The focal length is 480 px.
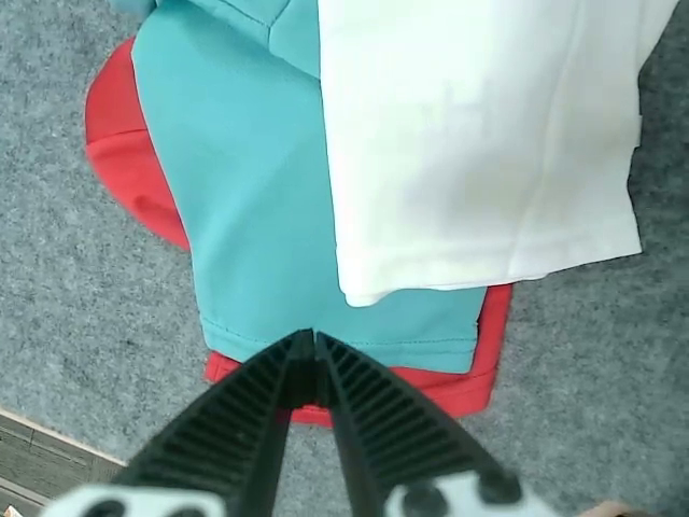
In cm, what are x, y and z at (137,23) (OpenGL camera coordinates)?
(-10.6, 12.2, -25.2)

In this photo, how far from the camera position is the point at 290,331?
222mm

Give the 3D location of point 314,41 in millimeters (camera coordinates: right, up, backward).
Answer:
(-9, 71, -160)

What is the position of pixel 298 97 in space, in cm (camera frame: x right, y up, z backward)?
(-1.5, 5.6, -16.7)

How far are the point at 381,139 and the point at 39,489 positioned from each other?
4.279 feet

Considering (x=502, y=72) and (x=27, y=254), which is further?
(x=27, y=254)

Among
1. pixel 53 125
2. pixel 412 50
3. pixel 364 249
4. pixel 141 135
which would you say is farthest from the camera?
pixel 53 125

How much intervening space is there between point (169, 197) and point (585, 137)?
189 millimetres

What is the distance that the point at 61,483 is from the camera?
1094mm

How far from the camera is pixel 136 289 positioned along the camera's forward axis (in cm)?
27.8

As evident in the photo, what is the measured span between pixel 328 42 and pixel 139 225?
16.5cm

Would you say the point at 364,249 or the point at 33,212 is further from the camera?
the point at 33,212

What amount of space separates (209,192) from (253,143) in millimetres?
32

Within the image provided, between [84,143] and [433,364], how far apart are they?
220 mm

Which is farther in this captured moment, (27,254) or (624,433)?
(27,254)

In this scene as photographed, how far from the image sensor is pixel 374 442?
0.091 m

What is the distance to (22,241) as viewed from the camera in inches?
11.28

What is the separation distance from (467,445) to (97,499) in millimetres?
61

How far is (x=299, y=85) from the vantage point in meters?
0.166

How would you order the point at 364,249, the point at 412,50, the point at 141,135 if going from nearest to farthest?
the point at 412,50
the point at 364,249
the point at 141,135

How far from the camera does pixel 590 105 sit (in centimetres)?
18.7

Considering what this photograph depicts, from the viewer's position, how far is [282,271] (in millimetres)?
204

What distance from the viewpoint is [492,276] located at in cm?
19.9
